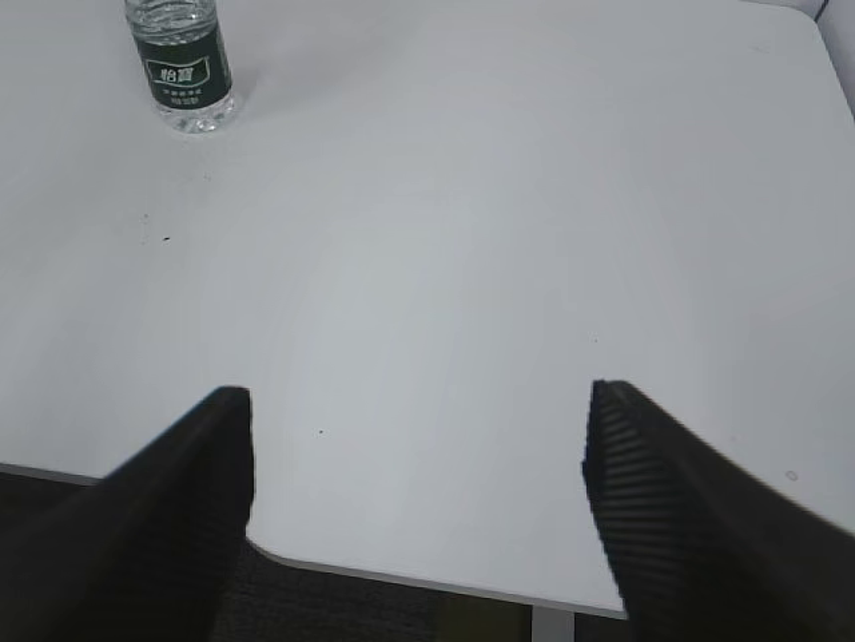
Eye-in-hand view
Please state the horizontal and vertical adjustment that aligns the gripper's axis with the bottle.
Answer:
left: 0.155 m, then up: 0.051 m
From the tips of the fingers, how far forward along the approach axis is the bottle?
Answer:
0.373 m
